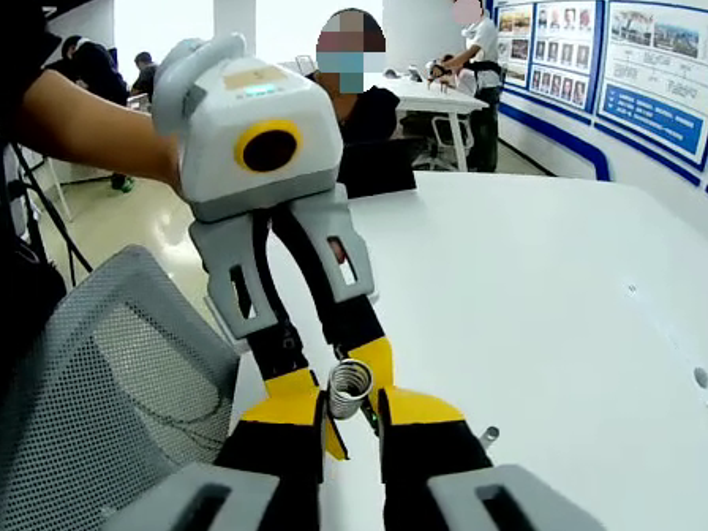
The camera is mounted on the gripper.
Which is nearer to the camera, would you say: pixel column 146, row 195 or pixel column 196, row 174?
(A) pixel column 146, row 195
(B) pixel column 196, row 174
B
Let me know the depth of pixel column 261, row 209.
(A) 25.0 cm
(B) 16.6 cm
B
Camera distance of pixel column 106, row 444?
(A) 38.2 cm
(B) 8.5 cm
(C) 18.0 cm
C
depth from camera for pixel column 482, row 19
(A) 112.2 cm
(B) 201.2 cm
B
depth check: pixel column 435, row 418 vs pixel column 150, row 335, which is farther
(A) pixel column 435, row 418
(B) pixel column 150, row 335
B
